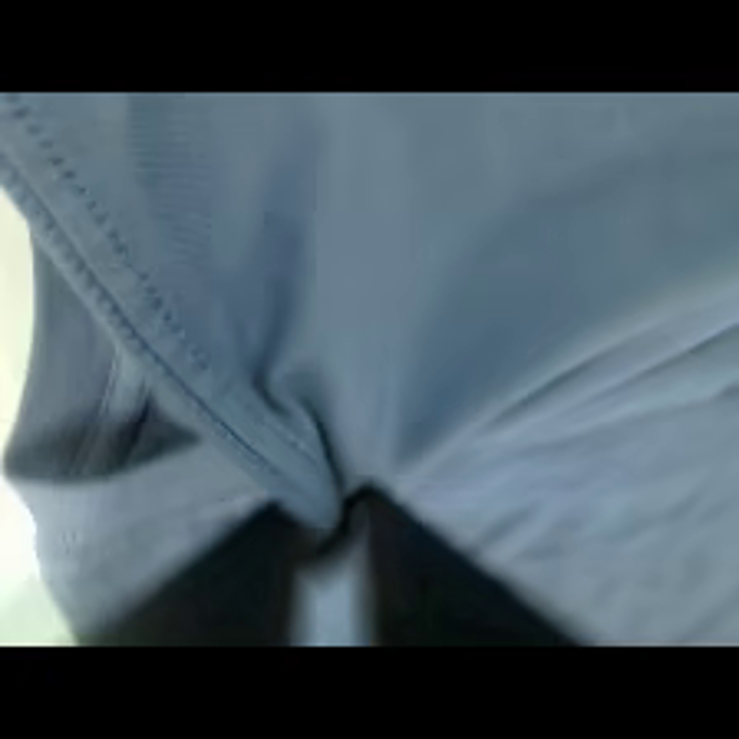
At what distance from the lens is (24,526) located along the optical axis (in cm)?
21.9

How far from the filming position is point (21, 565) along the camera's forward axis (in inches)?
8.86

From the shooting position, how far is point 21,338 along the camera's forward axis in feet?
0.633
